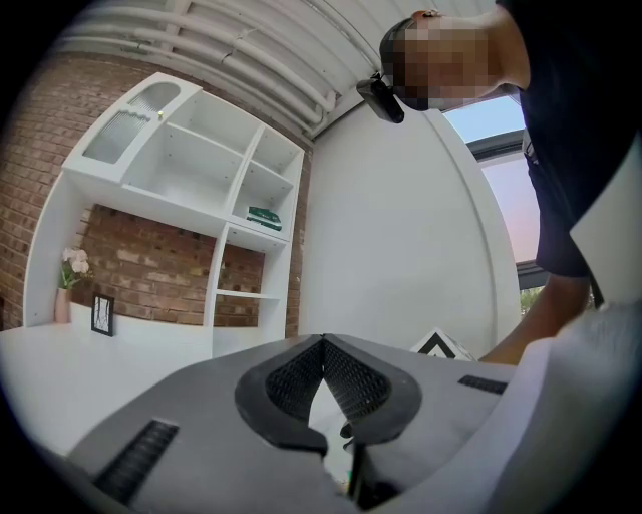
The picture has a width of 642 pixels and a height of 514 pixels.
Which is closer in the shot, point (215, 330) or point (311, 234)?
point (215, 330)

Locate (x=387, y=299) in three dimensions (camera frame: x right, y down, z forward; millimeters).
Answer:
(297, 197, 648)

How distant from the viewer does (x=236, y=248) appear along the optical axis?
31.92 inches

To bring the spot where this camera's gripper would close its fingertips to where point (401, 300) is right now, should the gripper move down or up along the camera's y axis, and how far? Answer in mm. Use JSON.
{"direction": "down", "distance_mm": 138}

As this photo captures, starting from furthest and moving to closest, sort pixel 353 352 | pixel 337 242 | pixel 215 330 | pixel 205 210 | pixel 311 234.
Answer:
pixel 311 234 > pixel 337 242 > pixel 215 330 > pixel 205 210 > pixel 353 352

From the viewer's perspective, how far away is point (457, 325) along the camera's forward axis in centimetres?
42.5

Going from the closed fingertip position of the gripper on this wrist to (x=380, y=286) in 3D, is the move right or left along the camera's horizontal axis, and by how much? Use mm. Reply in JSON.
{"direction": "right", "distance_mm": 267}

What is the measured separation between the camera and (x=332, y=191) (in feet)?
3.567

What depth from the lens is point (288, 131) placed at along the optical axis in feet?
4.202

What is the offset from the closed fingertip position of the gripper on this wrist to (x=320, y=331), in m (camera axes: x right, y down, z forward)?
(-0.021, 0.404, 0.756)

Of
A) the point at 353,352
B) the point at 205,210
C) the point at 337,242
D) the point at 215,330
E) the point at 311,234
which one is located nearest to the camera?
the point at 353,352

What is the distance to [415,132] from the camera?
69.2 cm

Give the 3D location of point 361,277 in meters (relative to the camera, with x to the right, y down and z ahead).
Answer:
(0.203, 0.109, 0.770)

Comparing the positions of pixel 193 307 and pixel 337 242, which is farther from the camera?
pixel 337 242

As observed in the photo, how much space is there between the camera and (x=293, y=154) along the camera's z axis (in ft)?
2.943

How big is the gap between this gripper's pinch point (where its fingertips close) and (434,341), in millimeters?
146

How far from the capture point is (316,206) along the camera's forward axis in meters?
1.178

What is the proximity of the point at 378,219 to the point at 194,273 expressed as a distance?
3.284ft

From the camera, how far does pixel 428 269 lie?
0.555m

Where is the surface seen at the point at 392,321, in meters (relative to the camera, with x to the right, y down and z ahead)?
(0.310, 0.288, 0.606)

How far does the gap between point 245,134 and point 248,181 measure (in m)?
0.345

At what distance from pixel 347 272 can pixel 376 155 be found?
0.800 m

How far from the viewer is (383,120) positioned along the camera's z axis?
2.898 ft

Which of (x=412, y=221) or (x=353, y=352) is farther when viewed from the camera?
(x=412, y=221)

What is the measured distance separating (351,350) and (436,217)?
28.47 inches

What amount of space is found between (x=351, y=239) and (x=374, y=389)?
842 millimetres

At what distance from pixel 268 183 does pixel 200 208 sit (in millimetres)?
421
